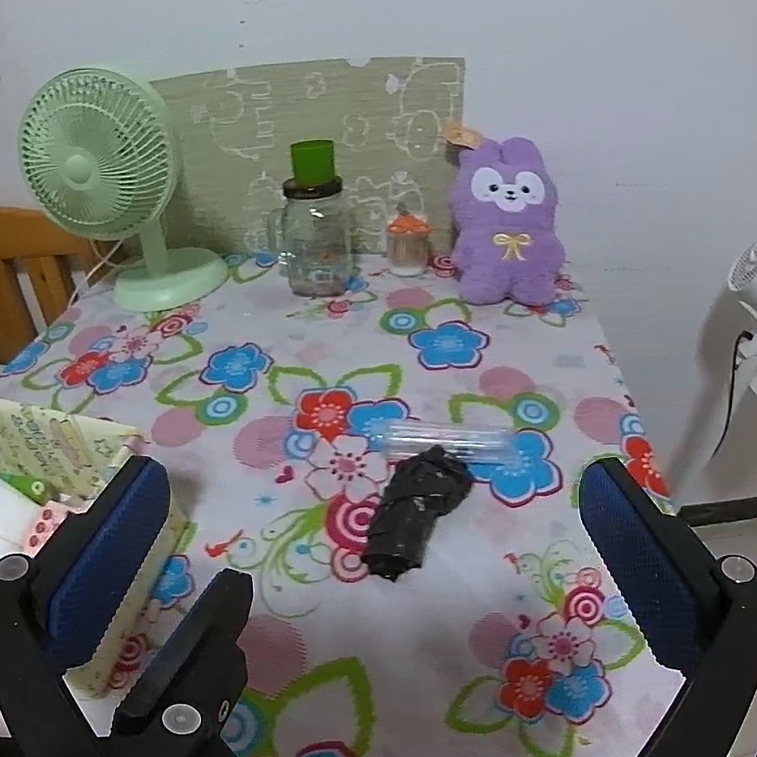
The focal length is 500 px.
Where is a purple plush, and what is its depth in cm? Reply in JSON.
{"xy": [509, 252], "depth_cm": 56.7}
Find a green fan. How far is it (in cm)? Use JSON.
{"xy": [100, 150], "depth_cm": 46.5}
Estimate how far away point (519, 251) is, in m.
0.566
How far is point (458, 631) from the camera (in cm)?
25.6
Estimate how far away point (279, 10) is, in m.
0.578
